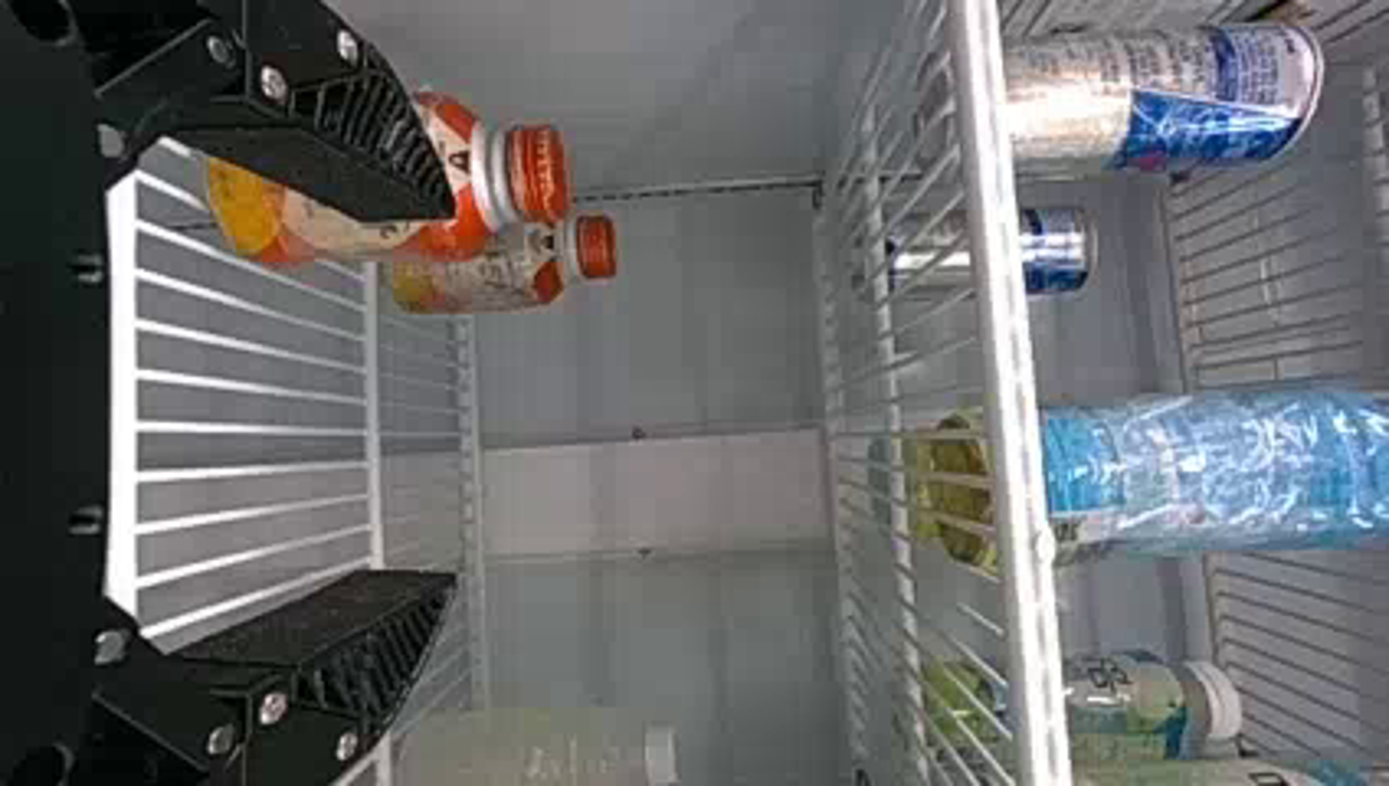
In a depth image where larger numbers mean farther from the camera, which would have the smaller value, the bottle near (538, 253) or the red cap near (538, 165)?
The red cap
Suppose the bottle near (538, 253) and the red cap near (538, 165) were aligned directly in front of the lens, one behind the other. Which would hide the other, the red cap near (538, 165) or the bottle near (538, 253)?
The red cap
